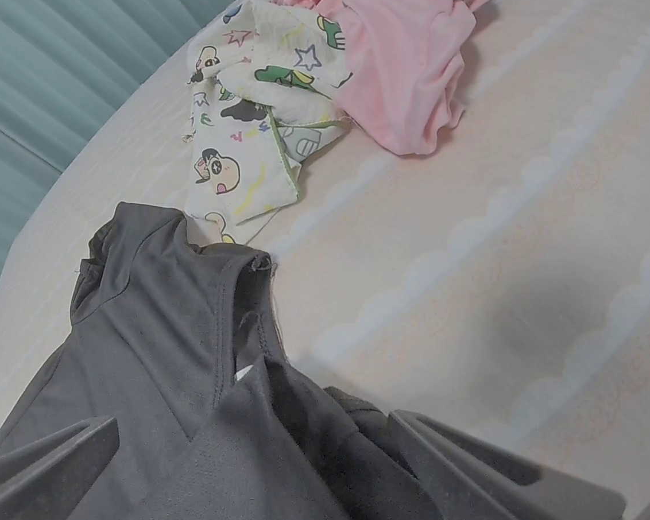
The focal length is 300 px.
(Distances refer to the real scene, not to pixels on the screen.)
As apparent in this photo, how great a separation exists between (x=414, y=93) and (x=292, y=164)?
8.8cm

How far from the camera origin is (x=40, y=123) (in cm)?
92.3

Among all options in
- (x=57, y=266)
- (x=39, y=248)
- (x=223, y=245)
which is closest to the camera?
(x=223, y=245)

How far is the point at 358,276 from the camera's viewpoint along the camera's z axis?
16.3cm

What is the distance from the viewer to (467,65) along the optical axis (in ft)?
0.68

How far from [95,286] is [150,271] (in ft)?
0.43

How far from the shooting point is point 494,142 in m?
0.17

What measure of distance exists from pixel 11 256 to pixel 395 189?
1.45 meters

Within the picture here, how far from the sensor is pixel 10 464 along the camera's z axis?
32 mm

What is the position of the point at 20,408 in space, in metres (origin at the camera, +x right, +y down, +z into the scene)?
(-0.378, 0.196, 0.225)

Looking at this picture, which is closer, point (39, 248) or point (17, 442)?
point (17, 442)

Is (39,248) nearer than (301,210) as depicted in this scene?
No

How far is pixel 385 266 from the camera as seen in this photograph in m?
0.16

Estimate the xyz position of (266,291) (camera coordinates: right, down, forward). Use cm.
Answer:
(-3.5, 1.9, 17.6)

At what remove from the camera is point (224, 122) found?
0.714 ft

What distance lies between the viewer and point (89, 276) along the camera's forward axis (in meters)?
0.26

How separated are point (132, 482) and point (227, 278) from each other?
0.501ft

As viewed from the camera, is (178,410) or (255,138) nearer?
(178,410)

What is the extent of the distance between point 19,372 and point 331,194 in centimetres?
52.9

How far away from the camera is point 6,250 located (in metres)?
1.17

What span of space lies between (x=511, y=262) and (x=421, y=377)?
0.221 ft

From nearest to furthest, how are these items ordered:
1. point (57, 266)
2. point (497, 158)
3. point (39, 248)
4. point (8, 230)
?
point (497, 158)
point (57, 266)
point (39, 248)
point (8, 230)

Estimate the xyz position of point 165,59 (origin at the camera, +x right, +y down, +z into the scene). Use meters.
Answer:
(-0.694, -0.970, 1.117)
